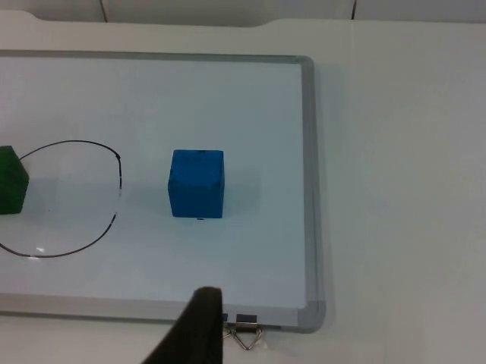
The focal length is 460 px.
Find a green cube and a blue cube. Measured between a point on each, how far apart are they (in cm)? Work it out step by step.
Green cube: pixel (14, 177), depth ≈ 45.7 cm
Blue cube: pixel (196, 180), depth ≈ 42.8 cm
Offset in the image plane ≈ 18.1 cm
Depth offset = 45.7 - 42.8 = 2.9 cm
Straight-line distance = √(offset in the image plane² + depth offset²) = √(18.1² + 2.9²) = 18.3 cm
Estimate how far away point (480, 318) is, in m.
0.396
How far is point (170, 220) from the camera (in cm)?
46.6
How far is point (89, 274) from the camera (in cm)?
43.1
